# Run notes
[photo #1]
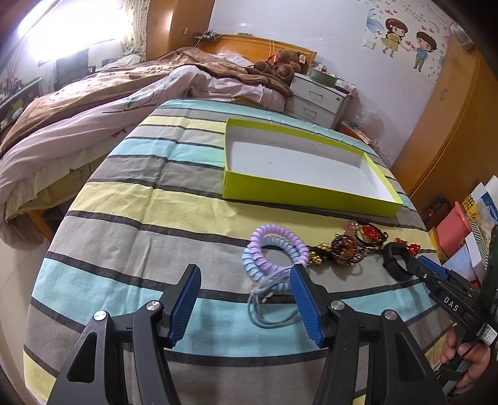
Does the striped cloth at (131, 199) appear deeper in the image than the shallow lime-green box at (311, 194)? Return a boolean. False
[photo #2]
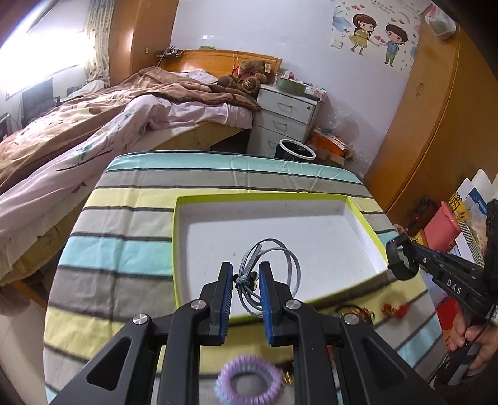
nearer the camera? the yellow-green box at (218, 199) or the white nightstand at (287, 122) yellow-green box
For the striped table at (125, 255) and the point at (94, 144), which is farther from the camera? point at (94, 144)
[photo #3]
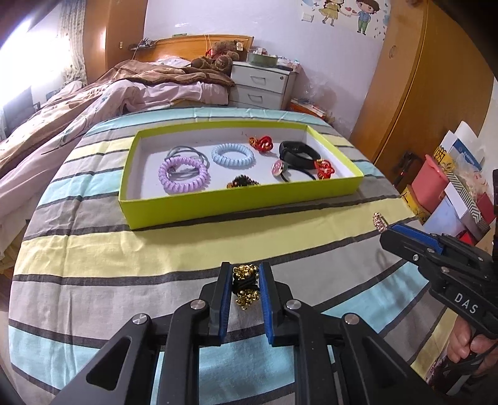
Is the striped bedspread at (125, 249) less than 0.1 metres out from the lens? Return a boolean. False
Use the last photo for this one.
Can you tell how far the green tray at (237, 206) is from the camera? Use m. 0.176
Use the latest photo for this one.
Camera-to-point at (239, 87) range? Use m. 1.100
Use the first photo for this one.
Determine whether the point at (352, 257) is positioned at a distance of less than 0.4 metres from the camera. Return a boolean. True
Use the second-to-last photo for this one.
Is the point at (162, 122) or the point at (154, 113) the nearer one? point at (154, 113)
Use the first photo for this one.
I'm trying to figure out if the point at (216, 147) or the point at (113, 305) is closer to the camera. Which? point at (113, 305)
